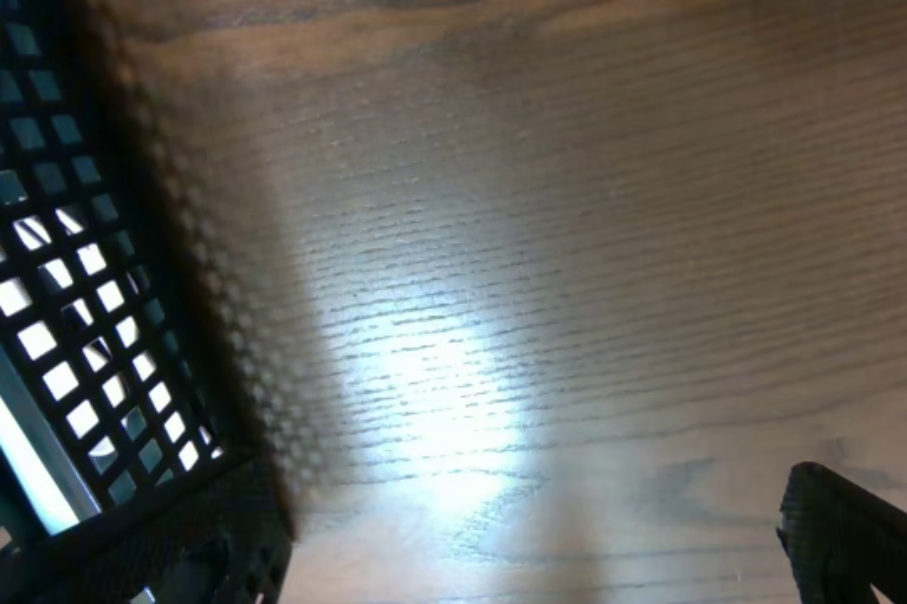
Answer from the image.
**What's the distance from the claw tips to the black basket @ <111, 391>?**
Around 0.140 meters

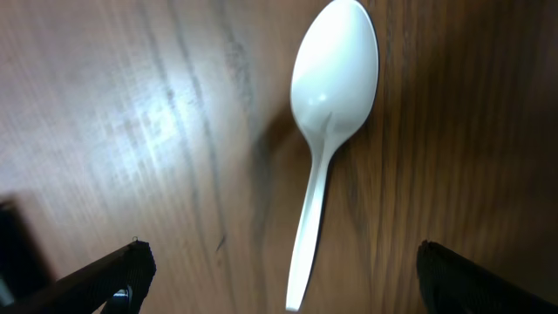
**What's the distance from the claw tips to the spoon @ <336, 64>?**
Around 0.082 meters

